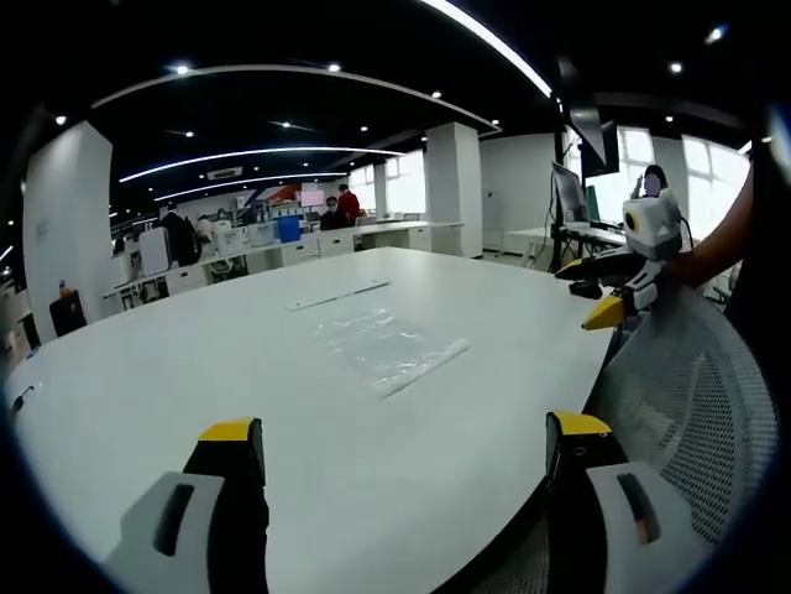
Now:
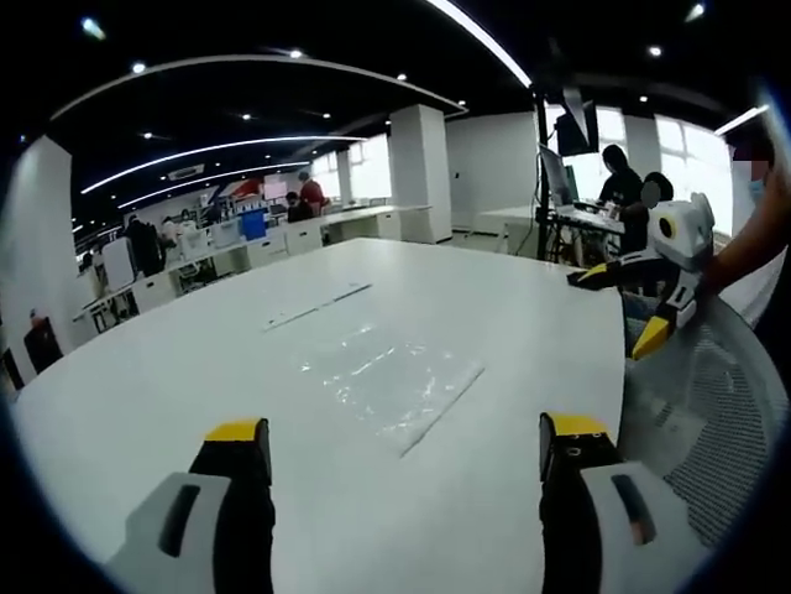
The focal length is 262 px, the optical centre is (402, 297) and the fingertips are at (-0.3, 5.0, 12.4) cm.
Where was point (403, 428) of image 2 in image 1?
[387, 381]
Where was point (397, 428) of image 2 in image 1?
[383, 381]
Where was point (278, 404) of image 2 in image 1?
[290, 372]
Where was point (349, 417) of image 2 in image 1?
[348, 375]
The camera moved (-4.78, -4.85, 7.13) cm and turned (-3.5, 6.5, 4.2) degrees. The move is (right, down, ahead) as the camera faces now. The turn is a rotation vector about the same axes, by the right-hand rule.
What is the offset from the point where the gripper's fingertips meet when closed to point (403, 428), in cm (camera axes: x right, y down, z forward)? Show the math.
Match in image 1: (387, 381)
Lens distortion: too large to triangulate
Estimated depth ≈ 25.7 cm
Right of the camera ≈ 0.1 cm
Down from the camera ≈ 14.0 cm
Offset = (right, down, depth) - fingertips = (0.1, 14.0, 25.7) - (-0.3, 5.0, 12.4) = (0.4, 9.0, 13.3) cm
Between the fingers? no
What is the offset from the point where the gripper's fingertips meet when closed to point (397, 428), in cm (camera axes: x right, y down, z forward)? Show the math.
Match in image 1: (383, 381)
Lens distortion: too large to triangulate
Estimated depth ≈ 25.8 cm
Right of the camera ≈ -0.5 cm
Down from the camera ≈ 14.1 cm
Offset = (right, down, depth) - fingertips = (-0.5, 14.1, 25.8) - (-0.3, 5.0, 12.4) = (-0.2, 9.1, 13.4) cm
Between the fingers? no
